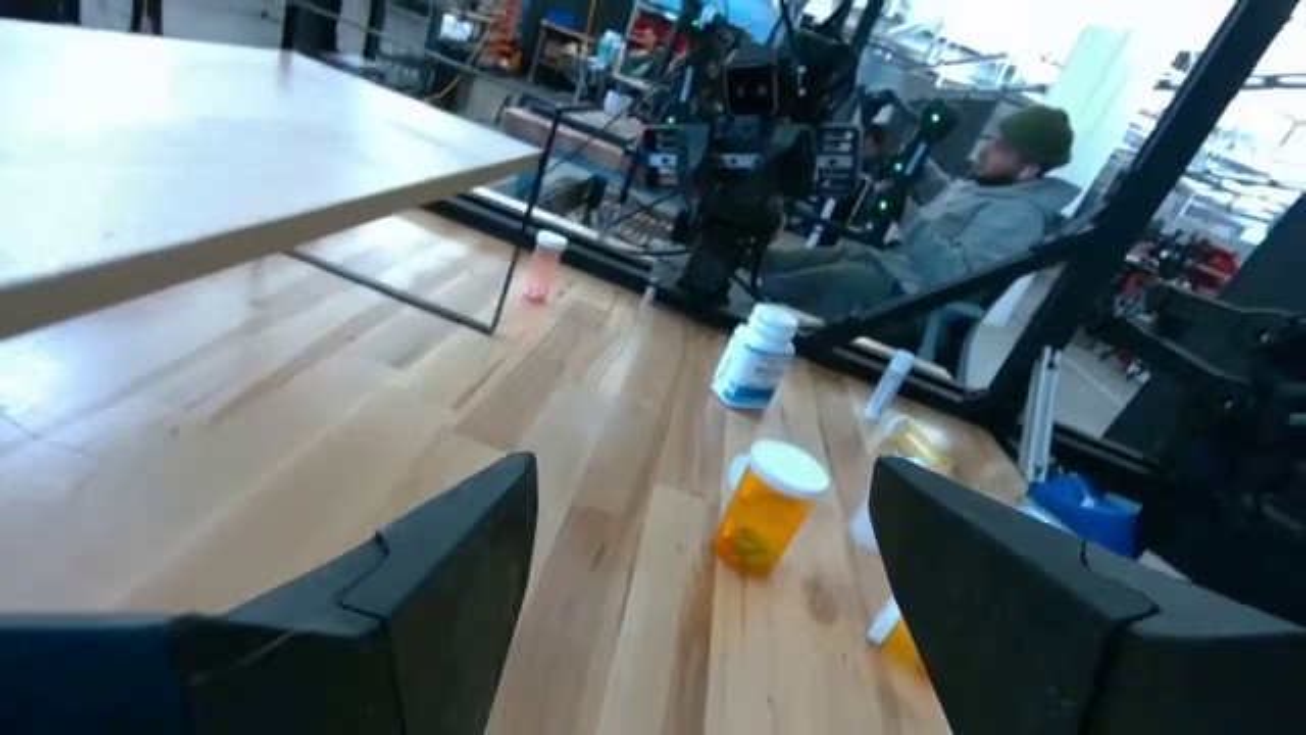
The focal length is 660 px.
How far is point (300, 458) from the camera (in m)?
0.331
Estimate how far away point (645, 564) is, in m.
0.356
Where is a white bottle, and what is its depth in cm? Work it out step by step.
Location: (749, 368)
Opposite edges: (731, 407), (781, 308)
Apparent span = sqrt((781 - 731)^2 + (407 - 308)^2) = 111 px
Physical span: about 9.3 cm
Distance from the camera = focal length * physical span / apparent span = 660 * 9.3 / 111 = 55.3 cm
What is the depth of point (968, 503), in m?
0.085
